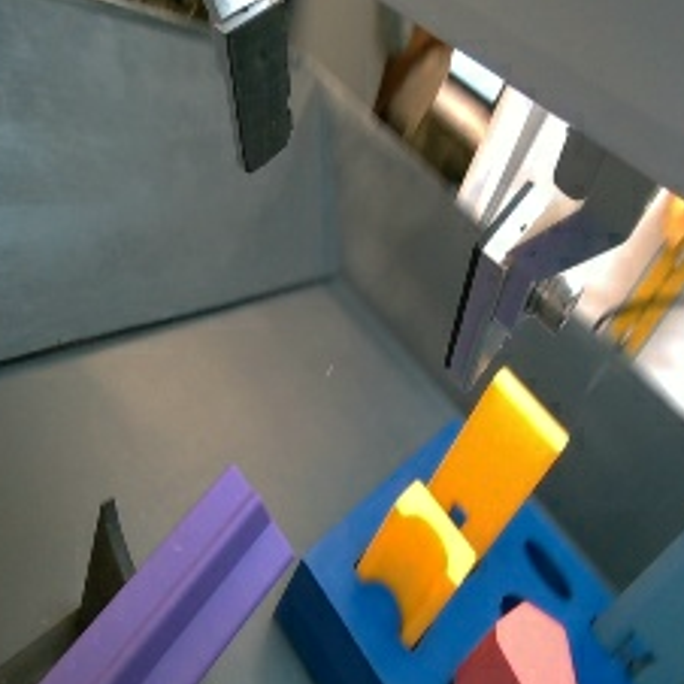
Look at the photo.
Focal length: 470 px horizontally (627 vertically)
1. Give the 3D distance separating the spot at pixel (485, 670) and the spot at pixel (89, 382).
30.3cm
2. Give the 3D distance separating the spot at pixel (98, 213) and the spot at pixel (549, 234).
37.3cm
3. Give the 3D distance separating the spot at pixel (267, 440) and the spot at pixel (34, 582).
18.3cm
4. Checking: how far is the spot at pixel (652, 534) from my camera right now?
47.9cm
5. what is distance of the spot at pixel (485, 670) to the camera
25.3cm
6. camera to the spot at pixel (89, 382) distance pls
35.0cm
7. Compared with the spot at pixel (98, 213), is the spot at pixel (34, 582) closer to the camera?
yes
